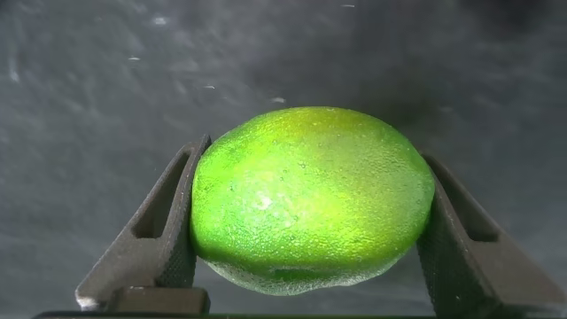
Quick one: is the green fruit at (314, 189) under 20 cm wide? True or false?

true

